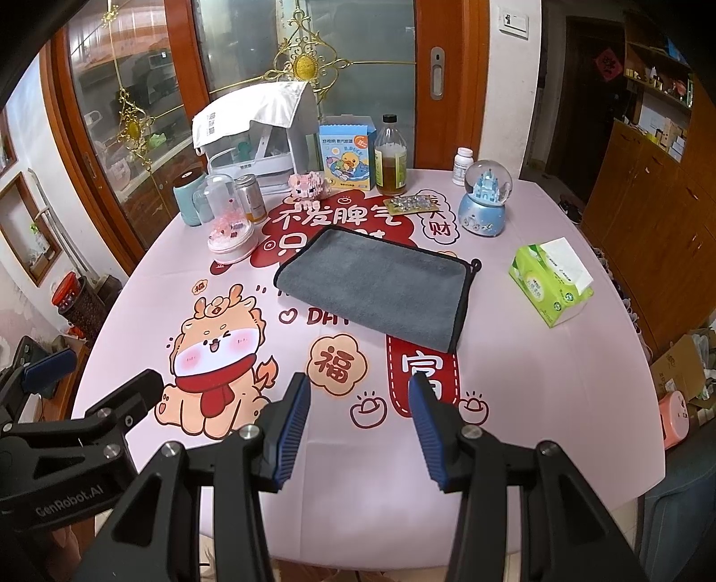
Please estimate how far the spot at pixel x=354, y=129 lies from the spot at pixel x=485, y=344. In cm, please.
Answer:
about 51.9 centimetres
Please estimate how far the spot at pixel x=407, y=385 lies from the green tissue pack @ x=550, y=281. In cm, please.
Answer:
about 27.3 centimetres
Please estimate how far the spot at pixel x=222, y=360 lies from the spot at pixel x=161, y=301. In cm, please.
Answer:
about 23.6 centimetres
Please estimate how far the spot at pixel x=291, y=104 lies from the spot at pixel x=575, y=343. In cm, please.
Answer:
about 73.6 centimetres
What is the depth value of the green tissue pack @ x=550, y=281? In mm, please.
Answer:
about 347 millimetres
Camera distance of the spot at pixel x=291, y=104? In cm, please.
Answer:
about 47.7 centimetres
